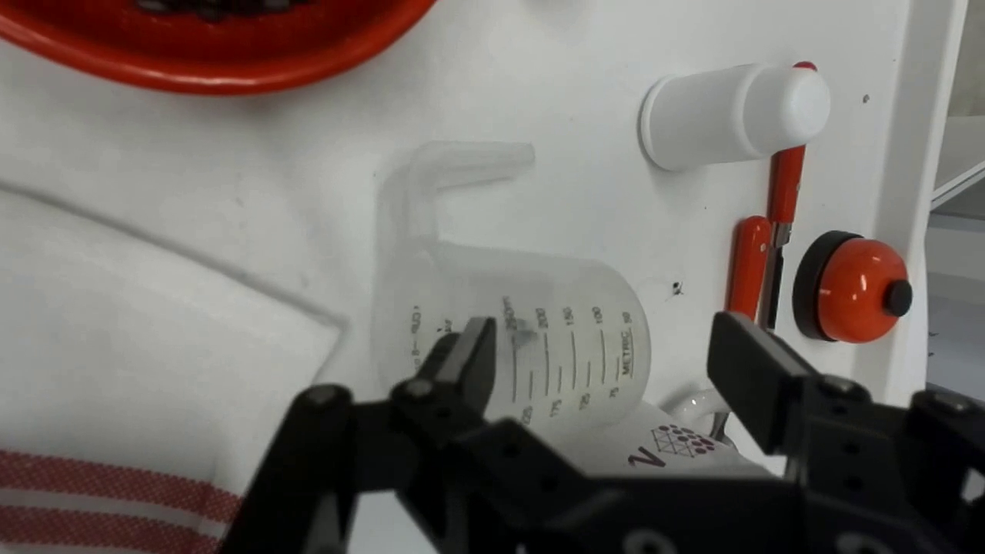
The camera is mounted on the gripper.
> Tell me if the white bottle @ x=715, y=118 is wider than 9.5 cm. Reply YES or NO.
NO.
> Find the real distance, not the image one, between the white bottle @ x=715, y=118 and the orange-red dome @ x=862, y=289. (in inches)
6.5 in.
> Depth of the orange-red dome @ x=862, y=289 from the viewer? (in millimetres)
326 mm.
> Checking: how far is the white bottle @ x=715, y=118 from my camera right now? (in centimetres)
23.8 cm.
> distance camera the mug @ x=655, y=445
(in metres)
0.250 m.
